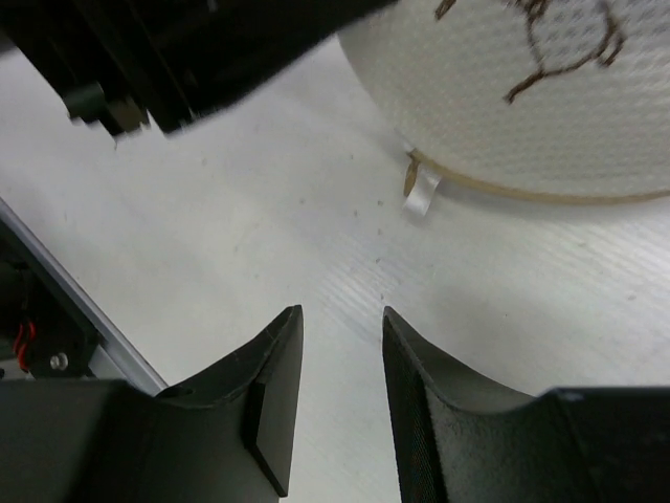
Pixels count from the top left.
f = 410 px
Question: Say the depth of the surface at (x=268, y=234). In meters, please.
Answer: 0.261 meters

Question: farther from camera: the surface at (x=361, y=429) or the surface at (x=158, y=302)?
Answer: the surface at (x=158, y=302)

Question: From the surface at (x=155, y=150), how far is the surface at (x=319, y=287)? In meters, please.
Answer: 0.174 meters

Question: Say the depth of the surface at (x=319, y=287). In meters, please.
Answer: 0.243 meters

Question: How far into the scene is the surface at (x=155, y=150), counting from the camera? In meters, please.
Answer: 0.308 meters

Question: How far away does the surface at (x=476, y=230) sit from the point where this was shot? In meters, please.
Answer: 0.207 meters

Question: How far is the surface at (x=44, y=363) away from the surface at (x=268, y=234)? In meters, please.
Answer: 0.237 meters

